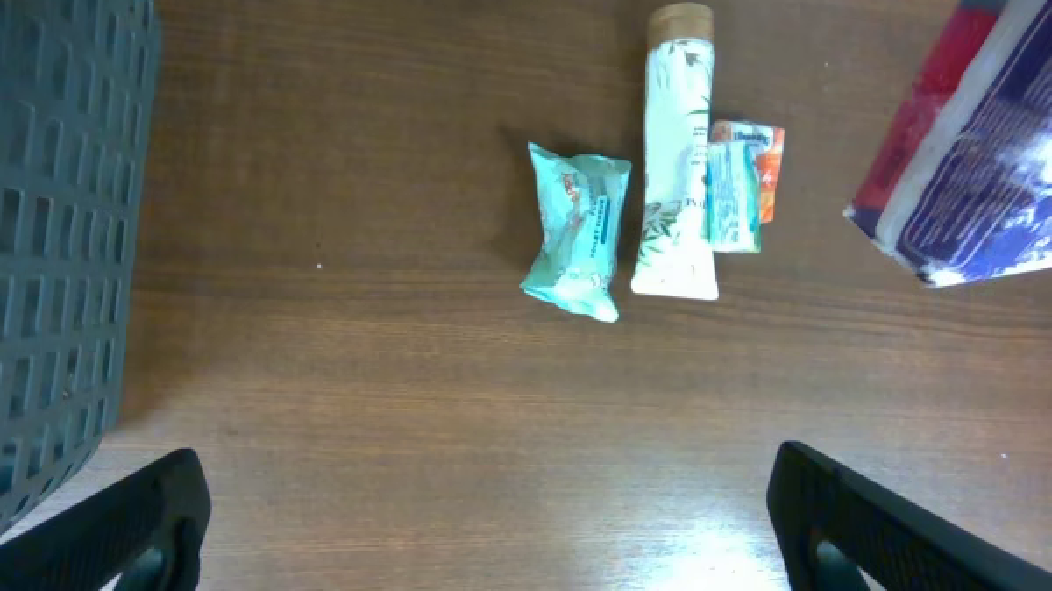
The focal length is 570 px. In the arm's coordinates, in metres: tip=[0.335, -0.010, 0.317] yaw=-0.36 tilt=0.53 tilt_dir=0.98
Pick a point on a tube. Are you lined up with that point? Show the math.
Tube: pixel (675, 274)
Going straight down, the gripper lands at: (431, 347)
Gap right in the image: about 0.169 m
Gap up in the image: about 0.053 m
Image right, in the arm's axes = (cos(yaw), sin(yaw)) = (cos(-0.36), sin(-0.36)) = (0.936, -0.352)
Image up, in the arm's axes = (-sin(yaw), cos(yaw)) = (0.352, 0.936)
Move = gap right * image right + gap up * image up = 0.169 * (0.936, -0.352) + 0.053 * (0.352, 0.936) = (0.177, -0.010) m
Goal = tip + move = (0.335, -0.010) + (0.177, -0.010) = (0.512, -0.020) m
Distance to move = sqrt(0.177^2 + (-0.010)^2) = 0.177 m
Lined up (within 0.02 m)? 0.177 >= 0.02, so no
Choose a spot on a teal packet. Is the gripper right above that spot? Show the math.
Teal packet: pixel (582, 181)
Going straight down, the gripper lands at: (431, 347)
Gap right in the image: about 0.100 m
Gap up in the image: about 0.116 m
Image right, in the arm's axes = (cos(yaw), sin(yaw)) = (cos(-0.36), sin(-0.36)) = (0.936, -0.352)
Image up, in the arm's axes = (-sin(yaw), cos(yaw)) = (0.352, 0.936)
Move = gap right * image right + gap up * image up = 0.100 * (0.936, -0.352) + 0.116 * (0.352, 0.936) = (0.134, 0.073) m
Goal = tip + move = (0.335, -0.010) + (0.134, 0.073) = (0.469, 0.063) m
Distance to move = sqrt(0.134^2 + 0.073^2) = 0.153 m
Lined up (within 0.02 m)? 0.153 >= 0.02, so no
